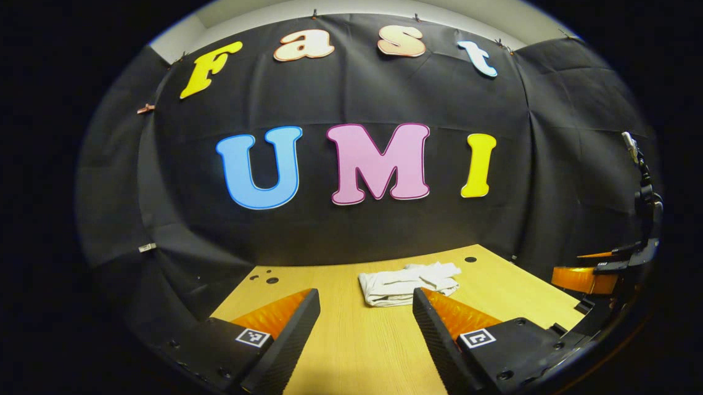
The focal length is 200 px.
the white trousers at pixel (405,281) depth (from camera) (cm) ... 62
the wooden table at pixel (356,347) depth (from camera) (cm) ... 36
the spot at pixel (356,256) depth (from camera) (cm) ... 79
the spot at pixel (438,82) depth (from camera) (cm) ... 58
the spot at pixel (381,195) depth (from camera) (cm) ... 68
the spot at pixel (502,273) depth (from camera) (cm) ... 57
